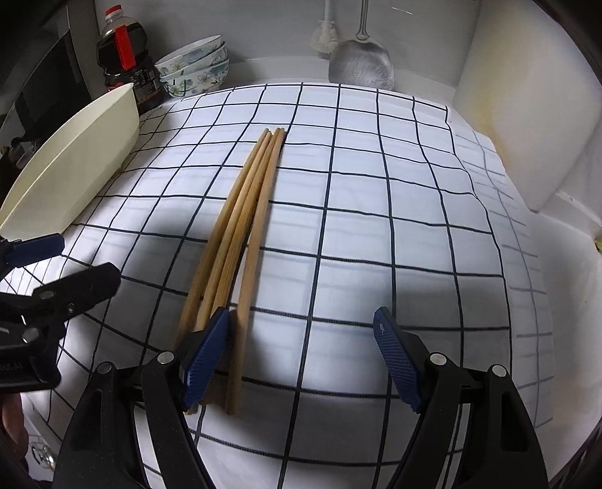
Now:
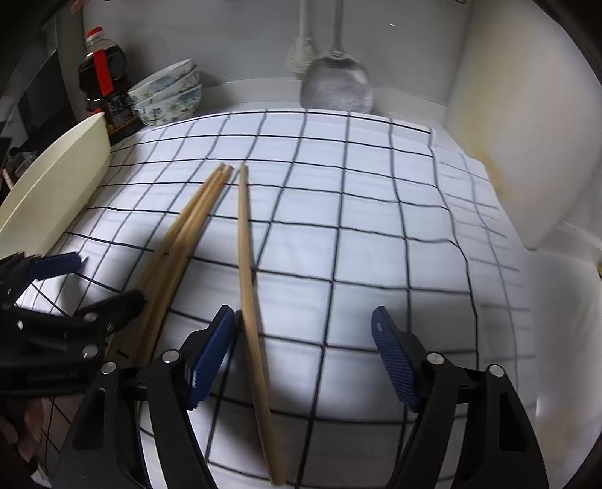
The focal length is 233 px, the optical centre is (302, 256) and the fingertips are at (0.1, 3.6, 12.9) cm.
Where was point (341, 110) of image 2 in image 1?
[370, 86]
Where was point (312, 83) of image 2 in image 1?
[339, 63]
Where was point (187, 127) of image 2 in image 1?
[224, 96]
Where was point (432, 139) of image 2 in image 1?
[447, 115]
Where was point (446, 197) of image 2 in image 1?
[463, 163]
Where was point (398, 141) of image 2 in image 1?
[420, 116]
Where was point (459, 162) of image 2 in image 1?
[471, 136]
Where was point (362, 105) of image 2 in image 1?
[384, 84]
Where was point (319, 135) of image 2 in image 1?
[353, 106]
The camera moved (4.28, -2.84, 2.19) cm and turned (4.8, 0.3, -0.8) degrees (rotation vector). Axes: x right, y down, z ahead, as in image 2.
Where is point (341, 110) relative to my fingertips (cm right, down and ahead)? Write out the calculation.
Same point in image 1: (370, 86)
Lens distortion: too large to triangulate
Estimated depth ≈ 24.1 cm
Right of the camera ≈ 4.8 cm
Down from the camera ≈ -18.0 cm
Offset = (right, down, depth) − fingertips = (4.8, -18.0, 24.1) − (0.1, 3.6, 12.9) = (4.7, -21.6, 11.2) cm
Between the fingers? no
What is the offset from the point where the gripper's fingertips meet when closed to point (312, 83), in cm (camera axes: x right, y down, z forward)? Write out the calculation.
Same point in image 1: (339, 63)
Lens distortion: too large to triangulate
Estimated depth ≈ 22.6 cm
Right of the camera ≈ 1.3 cm
Down from the camera ≈ -21.1 cm
Offset = (right, down, depth) − fingertips = (1.3, -21.1, 22.6) − (0.1, 3.6, 12.9) = (1.2, -24.7, 9.7) cm
Between the fingers? no
